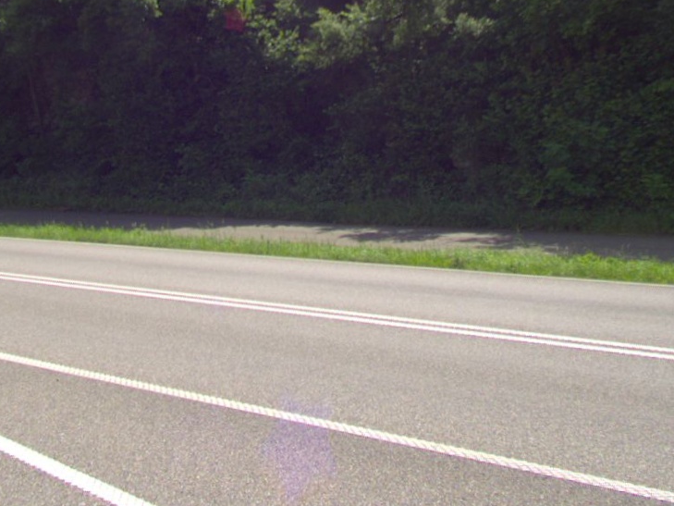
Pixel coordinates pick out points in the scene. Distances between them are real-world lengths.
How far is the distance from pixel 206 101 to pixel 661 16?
12.7 metres

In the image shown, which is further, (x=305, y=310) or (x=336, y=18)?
(x=336, y=18)

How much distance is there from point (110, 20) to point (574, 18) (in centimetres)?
1269

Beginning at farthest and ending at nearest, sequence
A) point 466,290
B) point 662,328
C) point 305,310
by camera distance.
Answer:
point 466,290 > point 305,310 > point 662,328

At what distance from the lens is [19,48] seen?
26.8m

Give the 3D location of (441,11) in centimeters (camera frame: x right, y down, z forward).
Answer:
(251, -570, 2243)

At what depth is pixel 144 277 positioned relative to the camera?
13175 millimetres

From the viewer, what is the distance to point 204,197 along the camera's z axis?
2569cm

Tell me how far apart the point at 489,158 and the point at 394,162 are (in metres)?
2.40

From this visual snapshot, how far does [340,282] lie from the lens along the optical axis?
1236 centimetres

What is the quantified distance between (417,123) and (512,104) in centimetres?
218

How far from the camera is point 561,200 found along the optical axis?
20.0m

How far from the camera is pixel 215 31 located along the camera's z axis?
25.0 metres

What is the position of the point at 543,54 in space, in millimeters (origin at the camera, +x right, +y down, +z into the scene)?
(4439, -4232, 20491)

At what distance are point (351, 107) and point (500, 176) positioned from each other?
607 centimetres

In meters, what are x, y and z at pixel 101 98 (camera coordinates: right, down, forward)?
(-7.48, -4.71, 28.35)

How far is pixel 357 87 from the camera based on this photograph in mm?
25563

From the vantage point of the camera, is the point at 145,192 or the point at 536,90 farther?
the point at 145,192

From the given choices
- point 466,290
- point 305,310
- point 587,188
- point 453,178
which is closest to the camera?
point 305,310

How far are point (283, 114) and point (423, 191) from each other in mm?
4929

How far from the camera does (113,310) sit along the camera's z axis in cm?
1011

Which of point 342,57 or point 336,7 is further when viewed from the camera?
point 336,7

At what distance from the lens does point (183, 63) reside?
85.4 ft
